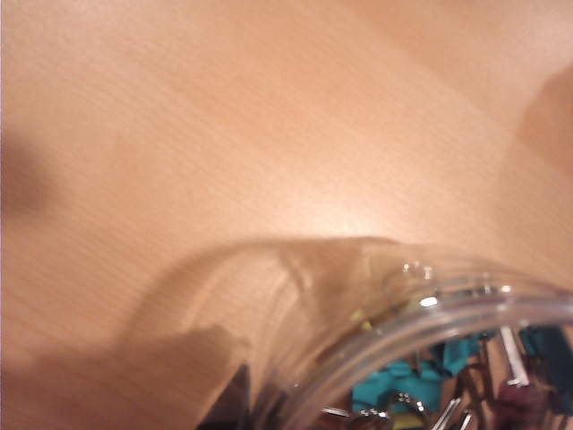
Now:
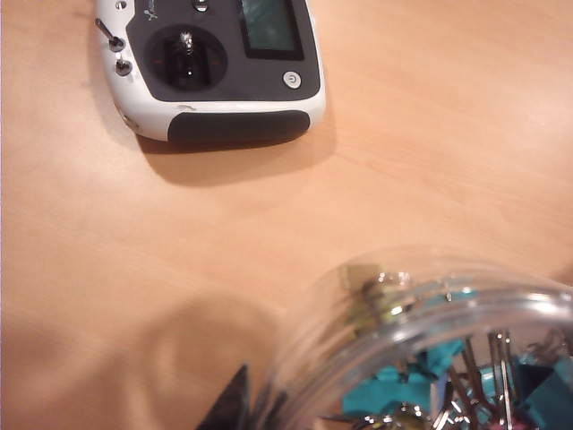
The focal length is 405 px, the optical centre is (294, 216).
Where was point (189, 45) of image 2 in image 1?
out of view
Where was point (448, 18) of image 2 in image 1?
out of view
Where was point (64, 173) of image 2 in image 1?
out of view
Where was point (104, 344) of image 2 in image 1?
[131, 84]
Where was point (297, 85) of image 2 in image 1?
out of view
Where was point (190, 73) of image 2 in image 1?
out of view
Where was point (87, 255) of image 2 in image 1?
out of view
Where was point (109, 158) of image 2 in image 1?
out of view
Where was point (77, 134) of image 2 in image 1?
out of view
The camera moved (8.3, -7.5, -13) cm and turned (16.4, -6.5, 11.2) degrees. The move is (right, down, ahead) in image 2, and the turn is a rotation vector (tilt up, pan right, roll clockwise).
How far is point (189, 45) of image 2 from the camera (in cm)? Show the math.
Same point in image 1: out of view, so can't triangulate
Estimated depth ≈ 26.9 cm
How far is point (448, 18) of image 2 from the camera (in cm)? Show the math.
Same point in image 1: out of view, so can't triangulate
Estimated depth ≈ 38.4 cm
